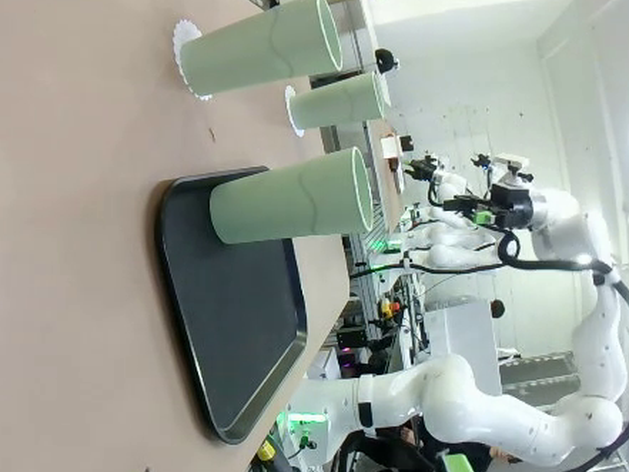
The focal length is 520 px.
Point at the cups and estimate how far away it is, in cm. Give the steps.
Pixel: (291, 201)
Opposite edges: (210, 214), (369, 189)
Apparent span = sqrt((369 - 210)^2 + (214 - 189)^2) = 161 px
True span ≈ 16.8 cm
Distance from the camera = focal length * true span / apparent span = 520 * 16.8 / 161 = 54.3 cm
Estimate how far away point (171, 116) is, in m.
0.48
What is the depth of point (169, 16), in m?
0.49
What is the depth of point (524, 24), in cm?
383.1
